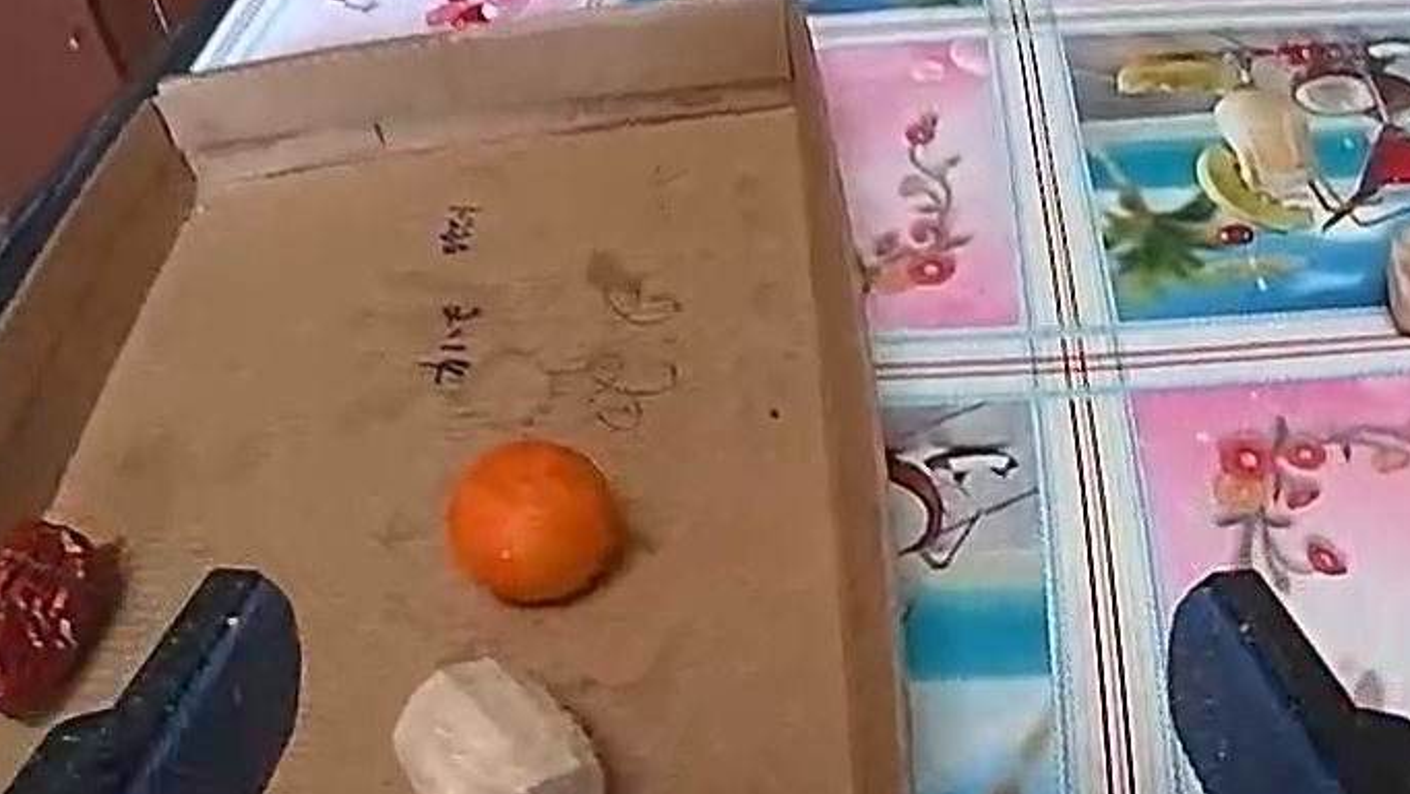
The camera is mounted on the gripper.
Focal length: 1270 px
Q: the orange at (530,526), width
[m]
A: 0.033 m wide.
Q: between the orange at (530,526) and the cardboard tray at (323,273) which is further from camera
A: Looks like the cardboard tray.
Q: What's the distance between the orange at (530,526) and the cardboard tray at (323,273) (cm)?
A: Around 13.8 cm, point to point.
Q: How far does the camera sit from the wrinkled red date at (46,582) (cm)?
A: I'd estimate 23.4 cm.
